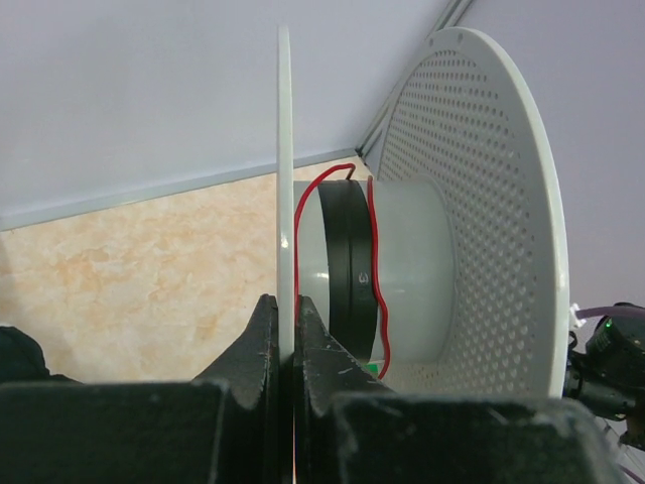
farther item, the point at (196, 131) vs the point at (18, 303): point at (196, 131)
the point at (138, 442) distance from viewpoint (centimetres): 2.9
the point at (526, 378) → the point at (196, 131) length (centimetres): 70.0
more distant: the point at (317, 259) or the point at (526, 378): point at (317, 259)
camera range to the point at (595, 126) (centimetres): 75.1
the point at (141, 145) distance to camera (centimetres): 67.2
